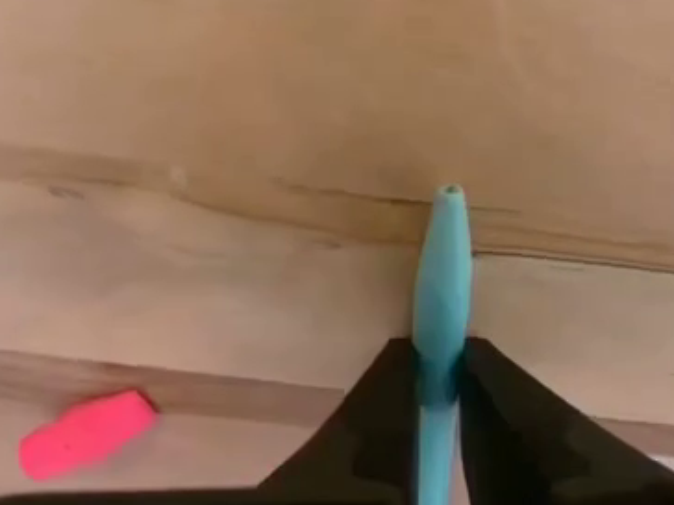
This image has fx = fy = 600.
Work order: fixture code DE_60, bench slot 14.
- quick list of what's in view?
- A teal pen-like object between dark gripper fingers, and a small pink piece on a wooden surface.
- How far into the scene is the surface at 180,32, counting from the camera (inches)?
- The surface at 180,32 sits about 3.1 inches away.
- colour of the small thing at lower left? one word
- Pink
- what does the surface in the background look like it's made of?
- It looks like wood.
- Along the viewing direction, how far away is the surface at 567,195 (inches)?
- Its depth is about 3.5 inches.
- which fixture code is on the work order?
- The fixture code is DE_60.
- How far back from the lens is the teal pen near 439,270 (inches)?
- Close to 3.6 inches.
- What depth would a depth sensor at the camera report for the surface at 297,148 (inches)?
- Close to 3.4 inches.
